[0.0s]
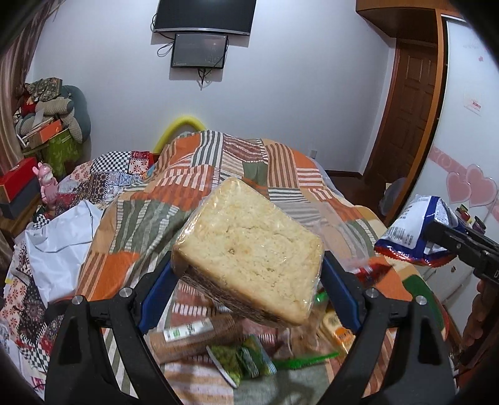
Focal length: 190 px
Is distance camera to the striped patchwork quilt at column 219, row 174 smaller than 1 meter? yes
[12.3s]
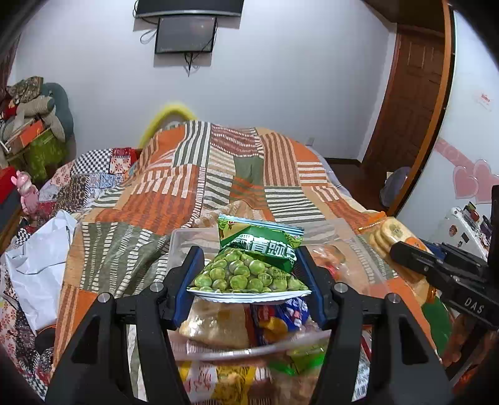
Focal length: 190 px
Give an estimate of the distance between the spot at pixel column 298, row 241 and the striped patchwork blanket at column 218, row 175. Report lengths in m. 0.420
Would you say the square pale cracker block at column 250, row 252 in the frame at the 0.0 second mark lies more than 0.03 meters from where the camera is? yes
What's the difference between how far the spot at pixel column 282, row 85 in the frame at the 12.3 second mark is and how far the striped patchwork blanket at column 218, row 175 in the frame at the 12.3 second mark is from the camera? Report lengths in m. 0.837
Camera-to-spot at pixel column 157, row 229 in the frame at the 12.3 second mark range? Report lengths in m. 0.276
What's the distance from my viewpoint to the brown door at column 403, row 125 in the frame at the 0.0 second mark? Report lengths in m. 1.464
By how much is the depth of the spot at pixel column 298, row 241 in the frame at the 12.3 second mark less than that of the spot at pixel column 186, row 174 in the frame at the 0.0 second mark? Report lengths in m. 0.442
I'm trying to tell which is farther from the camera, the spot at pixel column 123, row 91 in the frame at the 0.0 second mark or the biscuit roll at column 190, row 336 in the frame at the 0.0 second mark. spot at pixel column 123, row 91 in the frame at the 0.0 second mark
